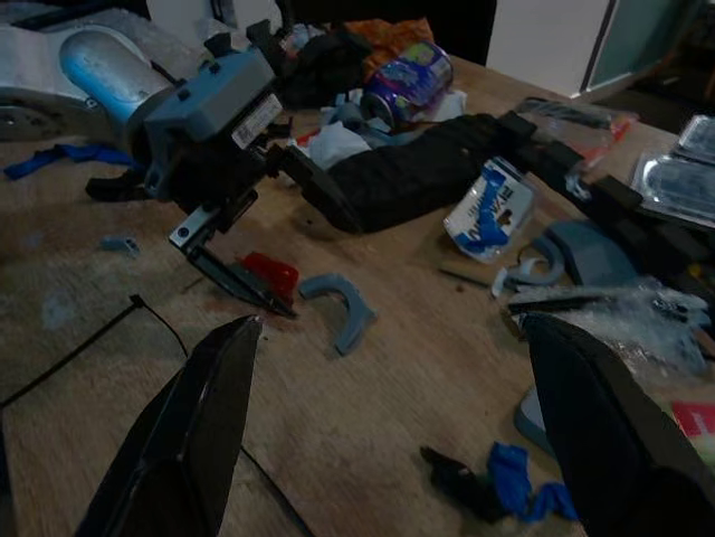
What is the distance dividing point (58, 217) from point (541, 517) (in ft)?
1.386

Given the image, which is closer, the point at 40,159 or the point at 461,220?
the point at 461,220

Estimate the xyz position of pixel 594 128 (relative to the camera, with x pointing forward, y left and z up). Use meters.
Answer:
(0.446, -0.235, 0.133)

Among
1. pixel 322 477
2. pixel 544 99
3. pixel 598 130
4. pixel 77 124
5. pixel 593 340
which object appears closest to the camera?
pixel 593 340

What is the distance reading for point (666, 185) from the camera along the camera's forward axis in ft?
1.092

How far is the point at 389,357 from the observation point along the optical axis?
0.273m

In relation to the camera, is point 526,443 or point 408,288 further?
point 408,288

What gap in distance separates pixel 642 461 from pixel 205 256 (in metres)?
0.254

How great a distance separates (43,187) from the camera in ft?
1.432

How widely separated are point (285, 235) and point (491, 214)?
6.40 inches

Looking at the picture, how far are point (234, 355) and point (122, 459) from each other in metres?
0.029

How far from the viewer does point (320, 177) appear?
311 mm

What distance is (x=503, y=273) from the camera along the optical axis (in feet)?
1.058

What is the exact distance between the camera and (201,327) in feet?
0.970

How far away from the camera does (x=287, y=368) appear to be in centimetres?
26.8

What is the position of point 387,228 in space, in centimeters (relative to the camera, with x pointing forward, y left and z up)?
(37.5, -2.6, 2.9)

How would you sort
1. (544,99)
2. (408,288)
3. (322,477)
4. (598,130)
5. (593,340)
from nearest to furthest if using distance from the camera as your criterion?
1. (593,340)
2. (322,477)
3. (408,288)
4. (598,130)
5. (544,99)

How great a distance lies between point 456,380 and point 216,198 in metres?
0.172

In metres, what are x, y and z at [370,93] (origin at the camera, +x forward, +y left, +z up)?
(0.491, -0.016, 0.184)

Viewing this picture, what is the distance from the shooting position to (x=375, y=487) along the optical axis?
21.4 centimetres

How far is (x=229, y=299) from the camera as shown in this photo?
315mm

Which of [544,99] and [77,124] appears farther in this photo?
[544,99]

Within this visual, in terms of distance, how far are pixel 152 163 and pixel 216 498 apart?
0.215 m
